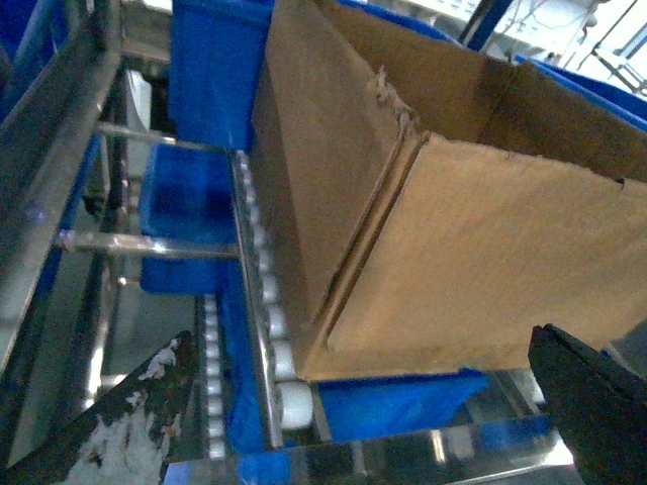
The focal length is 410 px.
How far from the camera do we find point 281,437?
28.3cm

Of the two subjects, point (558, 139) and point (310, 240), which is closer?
point (310, 240)

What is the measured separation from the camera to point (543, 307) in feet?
0.959

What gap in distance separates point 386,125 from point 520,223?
9.1 cm

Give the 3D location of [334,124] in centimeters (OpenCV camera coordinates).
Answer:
(0.0, -8.2, 26.6)

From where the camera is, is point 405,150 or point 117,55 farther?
point 117,55

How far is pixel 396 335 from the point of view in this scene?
0.275 meters

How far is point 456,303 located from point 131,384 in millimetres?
221

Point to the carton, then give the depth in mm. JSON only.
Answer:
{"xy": [465, 253], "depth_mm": 227}

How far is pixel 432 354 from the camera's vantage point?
0.997ft

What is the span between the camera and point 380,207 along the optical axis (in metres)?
0.201

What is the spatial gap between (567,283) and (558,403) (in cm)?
21.8

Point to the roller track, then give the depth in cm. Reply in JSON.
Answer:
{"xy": [278, 354], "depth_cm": 32.0}

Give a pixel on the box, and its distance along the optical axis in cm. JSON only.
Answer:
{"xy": [485, 254], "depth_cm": 23.2}

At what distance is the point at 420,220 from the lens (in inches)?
7.92

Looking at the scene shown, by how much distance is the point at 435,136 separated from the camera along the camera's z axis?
175 millimetres

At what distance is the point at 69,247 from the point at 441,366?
0.371 m

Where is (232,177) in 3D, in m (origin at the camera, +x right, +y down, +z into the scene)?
(-0.127, -0.093, 0.514)

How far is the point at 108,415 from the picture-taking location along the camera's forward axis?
0.067 m
